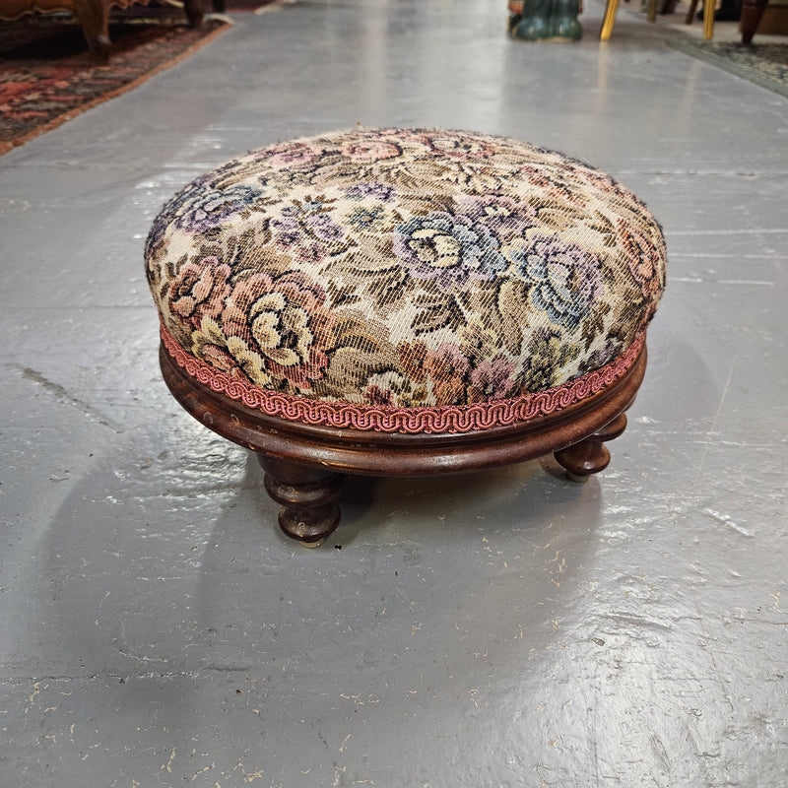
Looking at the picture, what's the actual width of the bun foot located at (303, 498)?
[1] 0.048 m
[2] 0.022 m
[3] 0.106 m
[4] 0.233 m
1
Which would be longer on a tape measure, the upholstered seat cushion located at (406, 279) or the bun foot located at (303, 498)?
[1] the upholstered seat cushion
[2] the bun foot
1
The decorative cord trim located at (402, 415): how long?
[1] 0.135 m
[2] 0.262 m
2
